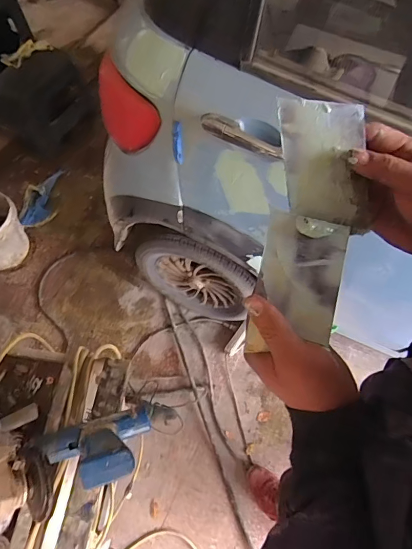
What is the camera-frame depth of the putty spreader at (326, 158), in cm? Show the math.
Edges: (321, 101), (328, 223)
Physical span across the view ~ 11.3 cm
Apparent span = sqrt((328 - 321)**2 + (223 - 101)**2) = 122 px
Focal length ~ 400 px
Distance from the camera = focal length * physical span / apparent span = 400 * 11.3 / 122 = 37.0 cm
